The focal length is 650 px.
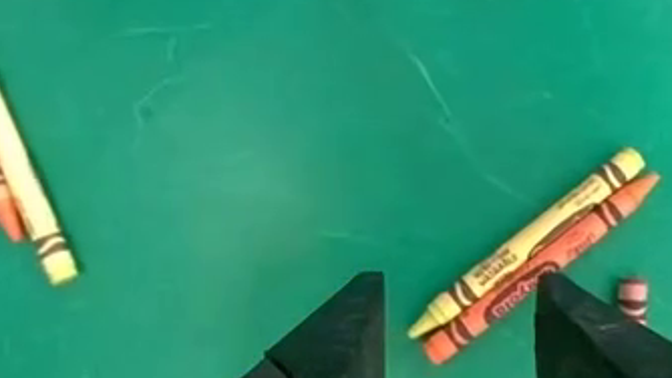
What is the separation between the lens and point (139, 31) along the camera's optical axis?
0.227m

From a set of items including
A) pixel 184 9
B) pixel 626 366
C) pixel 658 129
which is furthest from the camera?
pixel 184 9

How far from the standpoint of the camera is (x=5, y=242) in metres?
0.226

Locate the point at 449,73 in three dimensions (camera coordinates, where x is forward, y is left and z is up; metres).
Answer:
(0.215, -0.038, 0.038)

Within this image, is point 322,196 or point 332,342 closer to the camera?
point 332,342

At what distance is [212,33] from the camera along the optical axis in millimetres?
224

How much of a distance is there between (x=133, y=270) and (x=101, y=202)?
0.025 m

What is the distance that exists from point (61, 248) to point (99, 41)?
0.069 metres

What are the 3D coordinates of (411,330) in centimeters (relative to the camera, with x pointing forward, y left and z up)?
(20.5, -2.4, -4.4)

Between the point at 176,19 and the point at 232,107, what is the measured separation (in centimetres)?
3.6

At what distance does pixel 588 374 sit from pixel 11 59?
0.216m

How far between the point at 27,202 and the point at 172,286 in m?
0.052

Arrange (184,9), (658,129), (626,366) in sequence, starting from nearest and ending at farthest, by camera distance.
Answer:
(626,366) → (658,129) → (184,9)

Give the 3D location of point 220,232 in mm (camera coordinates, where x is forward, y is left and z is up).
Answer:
(218, 37, -14)

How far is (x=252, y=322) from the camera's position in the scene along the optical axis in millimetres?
215

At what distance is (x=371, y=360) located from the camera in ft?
0.267

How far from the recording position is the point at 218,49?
0.223 meters

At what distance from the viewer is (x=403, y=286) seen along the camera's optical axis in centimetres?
21.1

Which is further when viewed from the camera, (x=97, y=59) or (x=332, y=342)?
(x=97, y=59)

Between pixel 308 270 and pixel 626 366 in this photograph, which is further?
pixel 308 270

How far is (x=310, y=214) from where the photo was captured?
0.216 metres

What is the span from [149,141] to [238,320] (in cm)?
6.5

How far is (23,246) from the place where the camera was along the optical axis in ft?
0.738
